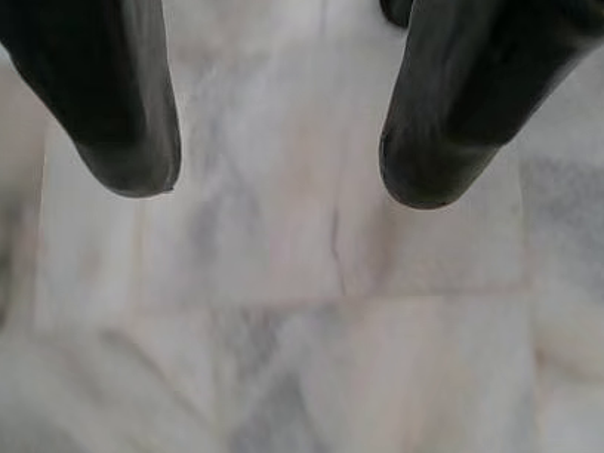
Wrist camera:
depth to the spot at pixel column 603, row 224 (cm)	62.2
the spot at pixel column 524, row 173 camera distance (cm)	62.1
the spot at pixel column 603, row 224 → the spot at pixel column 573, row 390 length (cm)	17.9
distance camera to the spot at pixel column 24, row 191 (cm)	66.2
